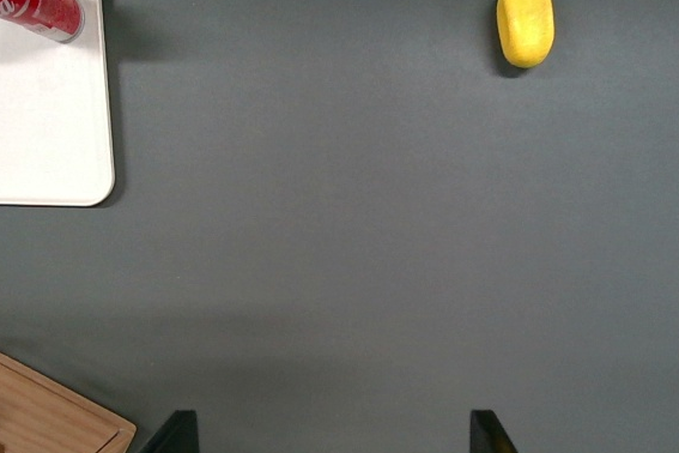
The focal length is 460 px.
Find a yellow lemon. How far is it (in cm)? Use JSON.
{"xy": [523, 11], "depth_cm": 41.6}
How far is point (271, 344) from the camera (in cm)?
53.5
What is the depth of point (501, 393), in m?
0.54
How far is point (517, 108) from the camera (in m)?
0.48
